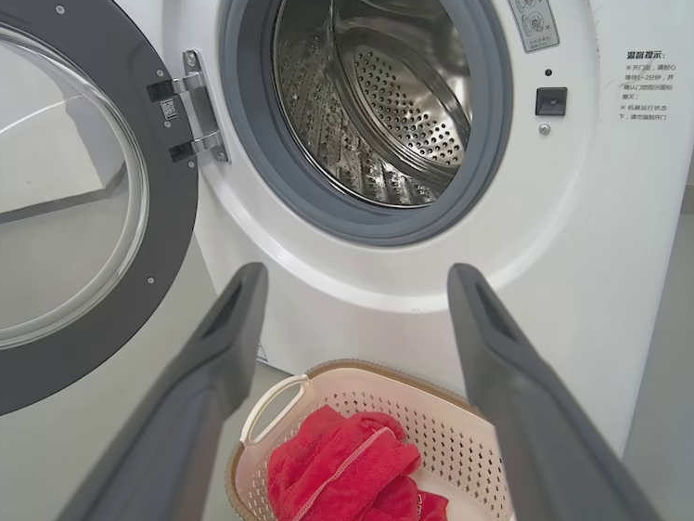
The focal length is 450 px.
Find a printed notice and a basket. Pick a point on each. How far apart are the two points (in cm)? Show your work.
Printed notice: pixel (646, 90), depth: about 28.9 cm
Basket: pixel (349, 385), depth: about 55.9 cm
Difference across the image: about 35.1 cm
Depth difference = 55.9 - 28.9 = 27.0 cm
Straight-line distance = sqrt(difference across the image^2 + depth difference^2) = sqrt(35.1^2 + 27.0^2) = 44.3 cm
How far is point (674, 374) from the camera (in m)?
0.622
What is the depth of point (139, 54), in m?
0.470
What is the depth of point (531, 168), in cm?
37.2
